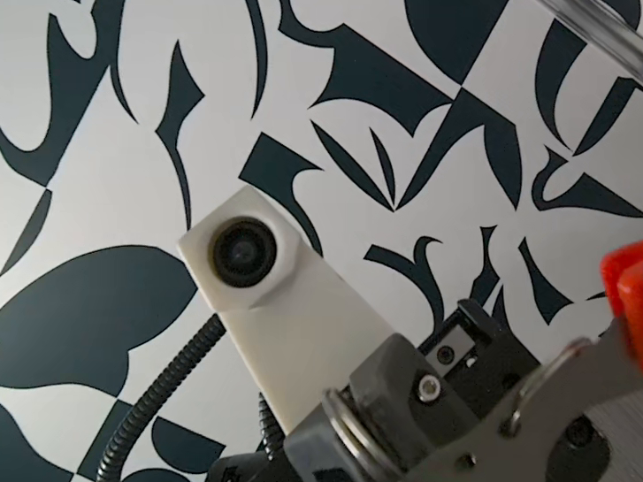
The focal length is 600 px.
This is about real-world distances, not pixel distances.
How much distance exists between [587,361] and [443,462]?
0.099 feet

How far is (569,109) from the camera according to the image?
0.696 m

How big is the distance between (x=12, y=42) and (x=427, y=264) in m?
0.501

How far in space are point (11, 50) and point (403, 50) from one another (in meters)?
0.407

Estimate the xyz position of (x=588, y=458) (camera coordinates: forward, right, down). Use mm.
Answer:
(163, 75, 57)

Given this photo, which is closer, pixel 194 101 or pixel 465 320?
pixel 465 320

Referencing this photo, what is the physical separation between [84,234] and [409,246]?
14.26 inches

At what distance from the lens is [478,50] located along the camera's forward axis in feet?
2.214

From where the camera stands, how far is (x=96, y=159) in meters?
0.683

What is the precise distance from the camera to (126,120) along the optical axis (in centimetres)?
67.5

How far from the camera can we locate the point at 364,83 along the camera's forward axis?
679 mm

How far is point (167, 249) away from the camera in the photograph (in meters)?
0.710

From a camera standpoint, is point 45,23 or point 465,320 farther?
point 45,23

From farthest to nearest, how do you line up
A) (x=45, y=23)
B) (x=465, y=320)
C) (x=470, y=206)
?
(x=470, y=206) → (x=45, y=23) → (x=465, y=320)

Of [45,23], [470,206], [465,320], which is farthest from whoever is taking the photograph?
[470,206]

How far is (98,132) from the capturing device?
0.676 metres

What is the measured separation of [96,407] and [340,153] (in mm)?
384

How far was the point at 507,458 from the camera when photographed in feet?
0.342

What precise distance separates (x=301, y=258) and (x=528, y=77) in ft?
1.899

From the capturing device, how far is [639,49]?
0.655 m

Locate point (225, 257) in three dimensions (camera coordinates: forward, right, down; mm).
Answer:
(204, -30, 4)

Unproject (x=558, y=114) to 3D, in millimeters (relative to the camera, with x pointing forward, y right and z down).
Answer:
(698, 298, -148)

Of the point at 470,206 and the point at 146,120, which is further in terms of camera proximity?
the point at 470,206
